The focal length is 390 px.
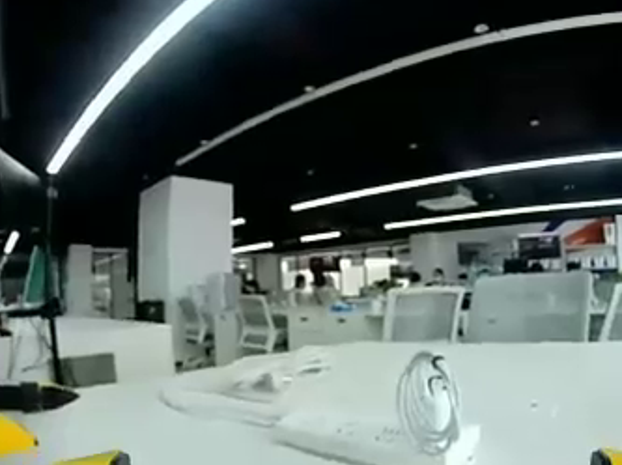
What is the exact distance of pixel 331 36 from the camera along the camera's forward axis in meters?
2.816

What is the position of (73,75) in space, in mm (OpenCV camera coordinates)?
(-2139, -1465, 2886)

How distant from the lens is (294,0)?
2.459m

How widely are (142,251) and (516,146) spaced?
5.094m

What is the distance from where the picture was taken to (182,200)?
512.9 centimetres

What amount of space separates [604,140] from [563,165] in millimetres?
663

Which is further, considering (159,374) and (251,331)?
(251,331)

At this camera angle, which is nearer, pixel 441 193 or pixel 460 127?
pixel 460 127

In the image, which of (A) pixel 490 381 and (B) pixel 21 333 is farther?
(B) pixel 21 333

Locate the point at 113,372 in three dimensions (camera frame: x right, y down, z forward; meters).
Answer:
(-1.155, 0.746, 1.955)

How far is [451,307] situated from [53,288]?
1.984 metres

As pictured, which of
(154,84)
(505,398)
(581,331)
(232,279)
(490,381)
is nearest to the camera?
(505,398)

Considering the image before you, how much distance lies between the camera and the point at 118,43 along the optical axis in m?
2.614

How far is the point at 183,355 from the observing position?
464.4cm

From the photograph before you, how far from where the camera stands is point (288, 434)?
38.4 cm

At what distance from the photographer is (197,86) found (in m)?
3.430

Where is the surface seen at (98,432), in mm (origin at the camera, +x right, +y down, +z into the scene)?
(-288, 244, 413)

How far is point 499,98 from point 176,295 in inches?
170.29

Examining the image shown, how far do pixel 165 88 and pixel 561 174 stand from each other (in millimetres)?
4614

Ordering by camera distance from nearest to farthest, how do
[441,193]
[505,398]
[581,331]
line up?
[505,398], [581,331], [441,193]

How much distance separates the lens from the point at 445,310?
194.4cm

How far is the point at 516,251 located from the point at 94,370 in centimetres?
462.9

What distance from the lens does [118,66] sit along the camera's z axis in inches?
100.49
